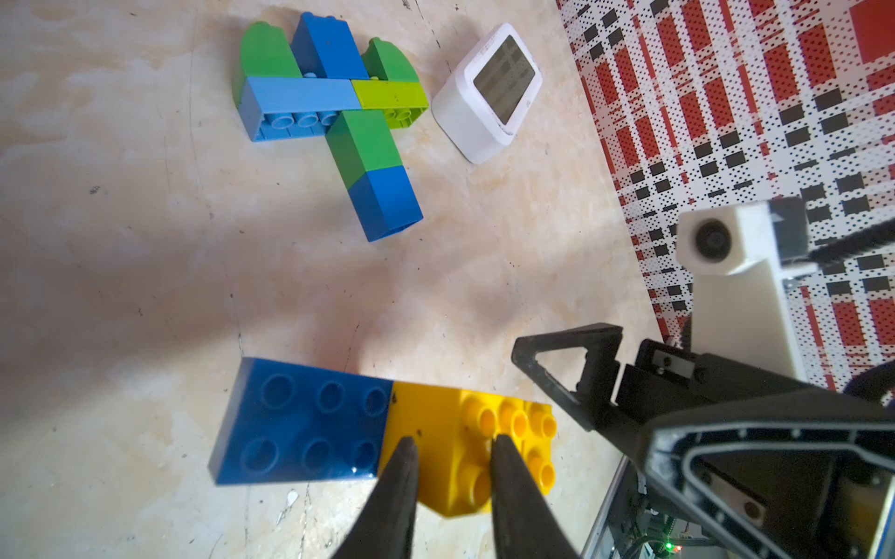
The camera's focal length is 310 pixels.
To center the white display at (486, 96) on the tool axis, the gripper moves 1.2 inches right and 3.8 inches up.
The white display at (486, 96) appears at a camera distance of 11.0 inches.
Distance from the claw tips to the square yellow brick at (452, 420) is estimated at 0.4 inches.
